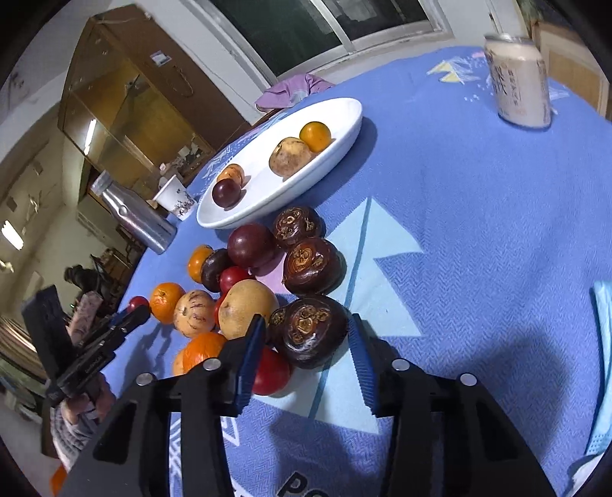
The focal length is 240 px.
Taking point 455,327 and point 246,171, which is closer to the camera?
point 455,327

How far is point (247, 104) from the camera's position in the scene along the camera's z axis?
1.24 meters

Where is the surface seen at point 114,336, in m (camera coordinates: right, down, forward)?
(-0.190, 0.075, 0.165)

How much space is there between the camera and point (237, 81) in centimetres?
110.0

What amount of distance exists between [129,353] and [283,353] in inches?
13.31

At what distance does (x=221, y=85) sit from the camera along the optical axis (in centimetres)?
112.0

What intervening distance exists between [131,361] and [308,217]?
0.34 m

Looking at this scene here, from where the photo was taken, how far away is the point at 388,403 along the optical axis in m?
0.06

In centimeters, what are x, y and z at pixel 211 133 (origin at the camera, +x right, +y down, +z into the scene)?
(-54.0, -71.1, 110.3)

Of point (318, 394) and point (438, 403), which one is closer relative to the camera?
point (438, 403)

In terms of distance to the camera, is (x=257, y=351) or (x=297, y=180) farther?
(x=297, y=180)

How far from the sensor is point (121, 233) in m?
1.59

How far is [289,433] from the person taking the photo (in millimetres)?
108

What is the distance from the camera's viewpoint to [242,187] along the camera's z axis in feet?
1.08

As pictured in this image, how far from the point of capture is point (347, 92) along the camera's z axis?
0.37 metres

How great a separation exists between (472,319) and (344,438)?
8.7 centimetres

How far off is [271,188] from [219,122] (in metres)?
1.24
